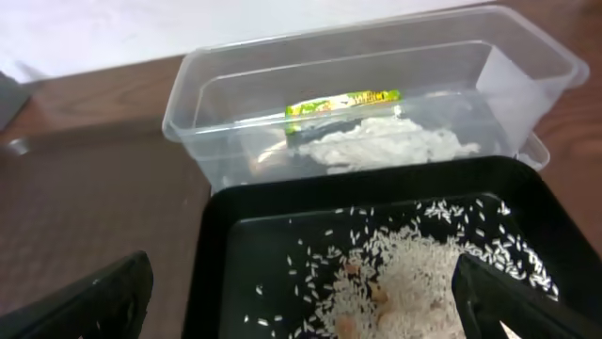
Query: the black tray at (221, 246) less than 0.11m from the end effector fingertips
(Y/N)
Result: N
Query: the rice at (423, 283) less than 0.38m from the end effector fingertips
(Y/N)
Result: Y
